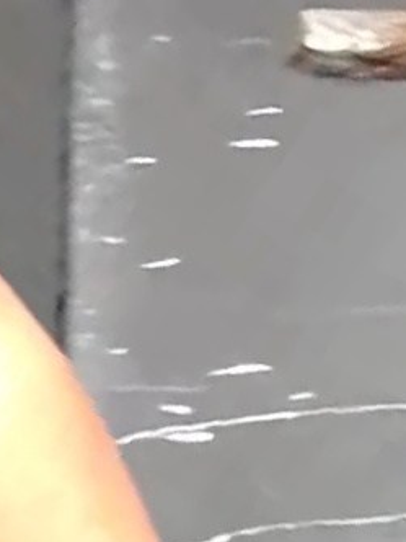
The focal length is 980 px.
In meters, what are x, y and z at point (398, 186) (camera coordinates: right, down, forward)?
(0.125, -0.053, 0.616)

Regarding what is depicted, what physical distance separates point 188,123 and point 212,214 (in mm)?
79

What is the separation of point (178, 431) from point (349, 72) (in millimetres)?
302

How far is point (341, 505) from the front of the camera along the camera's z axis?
489 mm

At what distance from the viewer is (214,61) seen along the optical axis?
0.686 m

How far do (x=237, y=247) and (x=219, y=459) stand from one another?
15.3 cm

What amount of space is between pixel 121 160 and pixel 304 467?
25.7cm

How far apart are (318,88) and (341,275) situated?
148mm

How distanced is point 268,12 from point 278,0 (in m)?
0.015

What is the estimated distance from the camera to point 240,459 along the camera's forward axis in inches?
19.79

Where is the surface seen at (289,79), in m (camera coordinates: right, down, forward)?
(0.059, -0.131, 0.670)

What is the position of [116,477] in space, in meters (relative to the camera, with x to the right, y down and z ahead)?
(-0.027, 0.065, 0.310)

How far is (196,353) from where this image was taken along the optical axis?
53.9cm

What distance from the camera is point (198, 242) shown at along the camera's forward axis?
1.980 ft

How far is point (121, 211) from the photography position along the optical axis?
2.002 feet

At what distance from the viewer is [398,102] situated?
67.9 cm

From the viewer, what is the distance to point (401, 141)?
0.653 metres

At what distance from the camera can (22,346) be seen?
1.018 feet
